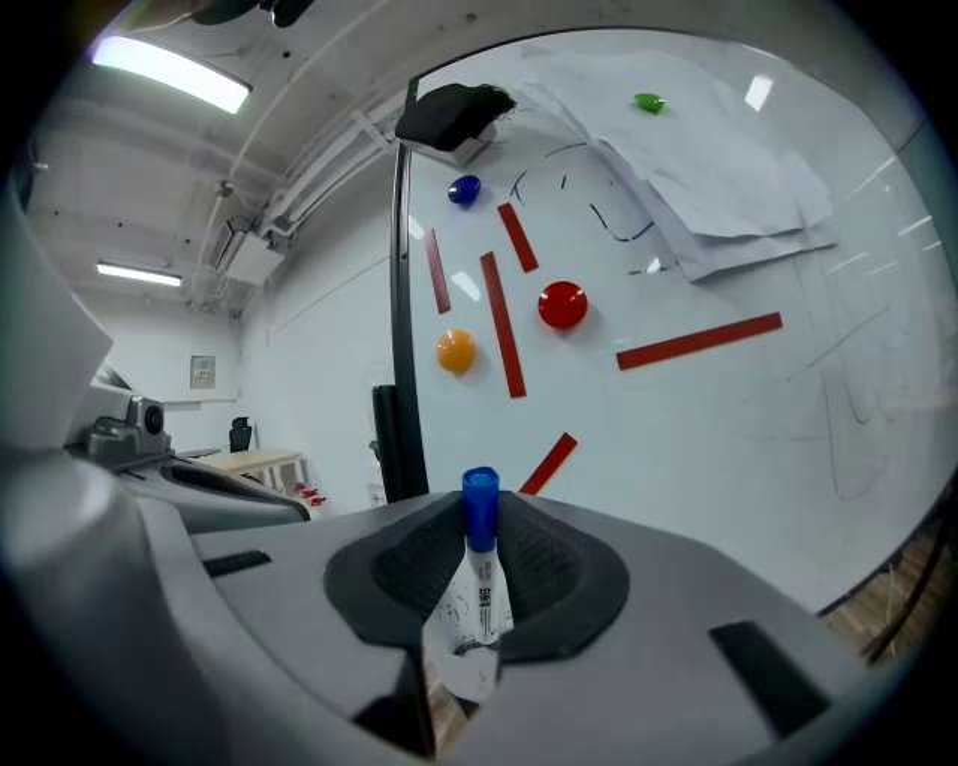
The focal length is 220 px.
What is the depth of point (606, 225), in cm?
12.2
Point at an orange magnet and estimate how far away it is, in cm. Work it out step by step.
Position in the image: (457, 347)
Endpoints: (455, 329), (455, 371)
Apparent size = 371 − 329 = 42 px
Actual size ≈ 2.9 cm
Depth = focal length × actual size / apparent size = 220 × 2.9 / 42 = 15.2 cm
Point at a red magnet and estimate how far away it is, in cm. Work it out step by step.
Position in the image: (563, 304)
Endpoints: (539, 305), (587, 305)
Apparent size = 587 − 539 = 48 px
Actual size ≈ 2.9 cm
Depth = focal length × actual size / apparent size = 220 × 2.9 / 48 = 13.3 cm
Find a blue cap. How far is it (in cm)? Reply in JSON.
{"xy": [481, 482], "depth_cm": 10.1}
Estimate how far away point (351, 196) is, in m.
1.665
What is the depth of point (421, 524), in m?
0.072
